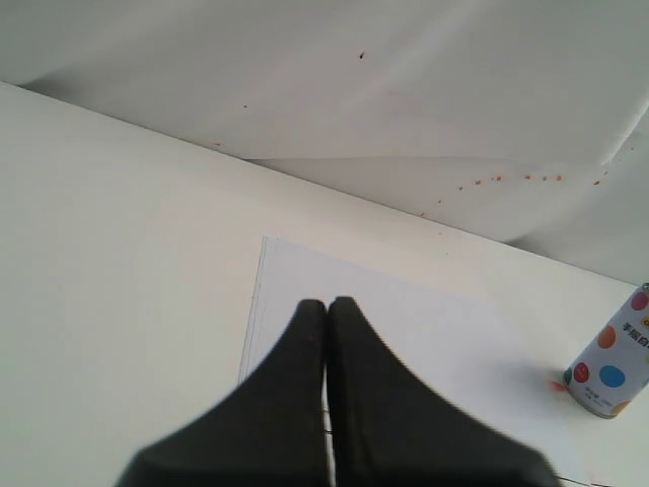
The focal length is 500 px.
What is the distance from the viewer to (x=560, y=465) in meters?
0.431

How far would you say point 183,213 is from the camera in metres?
0.525

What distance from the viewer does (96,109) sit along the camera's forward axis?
625 mm

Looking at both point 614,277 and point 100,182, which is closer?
point 100,182

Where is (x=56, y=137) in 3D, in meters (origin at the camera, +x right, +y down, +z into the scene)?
(-0.290, -0.091, 0.548)

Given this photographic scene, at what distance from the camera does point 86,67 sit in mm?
588

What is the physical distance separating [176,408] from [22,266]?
169mm

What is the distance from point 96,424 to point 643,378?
45.9 centimetres

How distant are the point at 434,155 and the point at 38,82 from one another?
505 millimetres

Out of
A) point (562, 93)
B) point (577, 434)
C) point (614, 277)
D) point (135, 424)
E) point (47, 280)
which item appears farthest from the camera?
point (614, 277)

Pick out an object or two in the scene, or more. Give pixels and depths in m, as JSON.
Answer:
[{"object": "paper", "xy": [406, 325], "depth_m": 0.515}, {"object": "can", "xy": [610, 359], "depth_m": 0.476}]

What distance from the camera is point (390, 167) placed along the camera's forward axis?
27.46 inches

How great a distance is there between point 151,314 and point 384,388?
35.5 cm

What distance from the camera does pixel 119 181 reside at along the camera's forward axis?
20.78 inches

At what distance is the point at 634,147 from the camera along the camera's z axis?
0.688m

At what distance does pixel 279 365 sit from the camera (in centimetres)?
8.4

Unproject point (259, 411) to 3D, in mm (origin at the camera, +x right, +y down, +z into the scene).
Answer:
(-9, 26, 69)

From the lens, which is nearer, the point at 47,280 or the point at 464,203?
the point at 47,280
